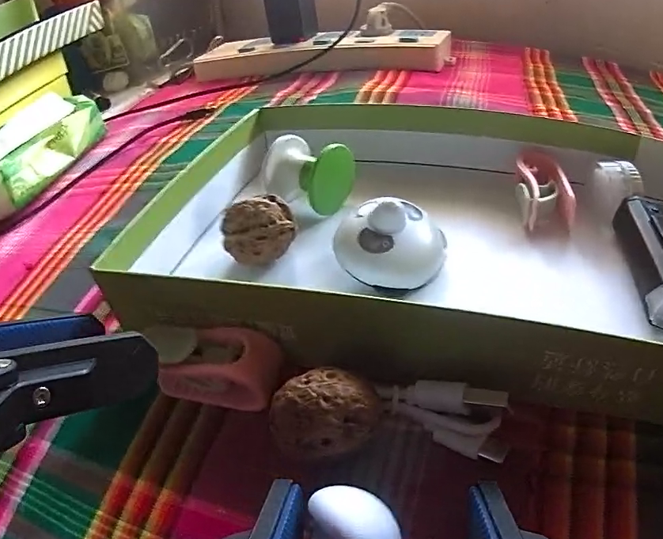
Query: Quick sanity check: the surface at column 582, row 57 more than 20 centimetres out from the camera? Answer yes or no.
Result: yes
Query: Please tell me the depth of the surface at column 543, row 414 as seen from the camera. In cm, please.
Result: Somewhere near 13.1 centimetres.
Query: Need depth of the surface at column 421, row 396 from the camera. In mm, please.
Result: I'd say 128 millimetres.
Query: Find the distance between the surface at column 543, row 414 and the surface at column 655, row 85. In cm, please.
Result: roughly 43.3 centimetres
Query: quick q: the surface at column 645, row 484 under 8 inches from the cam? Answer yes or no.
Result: yes
